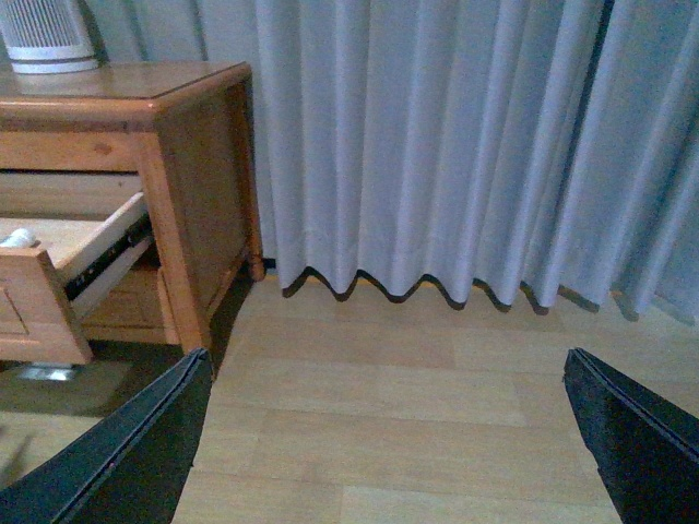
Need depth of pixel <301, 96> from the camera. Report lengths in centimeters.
82.8 centimeters

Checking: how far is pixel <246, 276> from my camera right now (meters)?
1.150 meters

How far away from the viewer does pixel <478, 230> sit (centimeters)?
91.3 centimeters

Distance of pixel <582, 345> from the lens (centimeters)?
91.3 centimeters

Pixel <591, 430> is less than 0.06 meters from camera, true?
Nope

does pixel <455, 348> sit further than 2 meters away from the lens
Nope

